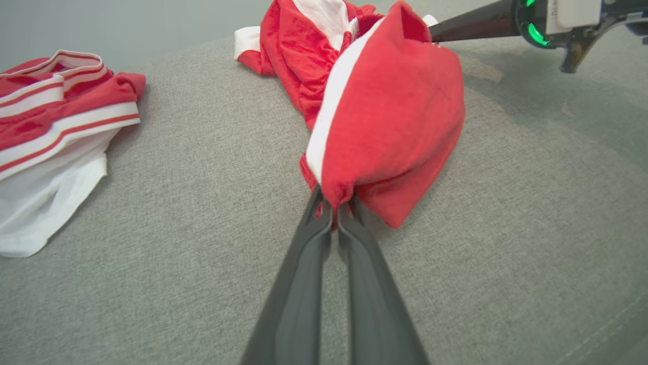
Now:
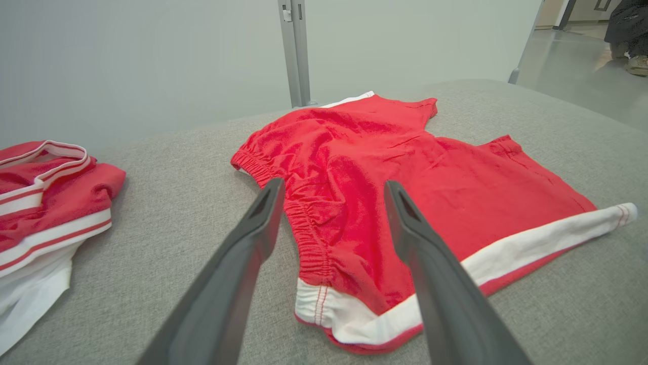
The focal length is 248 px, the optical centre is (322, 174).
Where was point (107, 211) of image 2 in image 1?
[134, 104]
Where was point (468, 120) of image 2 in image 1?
hidden
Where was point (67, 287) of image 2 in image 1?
[104, 173]
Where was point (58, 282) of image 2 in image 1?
[95, 169]
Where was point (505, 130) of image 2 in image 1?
hidden
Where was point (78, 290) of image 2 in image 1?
[117, 178]
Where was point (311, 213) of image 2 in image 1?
hidden
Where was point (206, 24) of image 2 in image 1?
out of view
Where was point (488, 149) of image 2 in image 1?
hidden
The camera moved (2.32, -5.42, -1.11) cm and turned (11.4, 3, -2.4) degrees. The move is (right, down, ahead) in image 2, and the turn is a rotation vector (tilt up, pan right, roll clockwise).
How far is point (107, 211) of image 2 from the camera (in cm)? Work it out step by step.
In image 1: (134, 104)
Lens distortion: too large to triangulate
Depth by eye: about 20.0 cm
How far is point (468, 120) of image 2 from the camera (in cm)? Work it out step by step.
In image 1: hidden, so can't triangulate
Depth by eye: about 34.6 cm
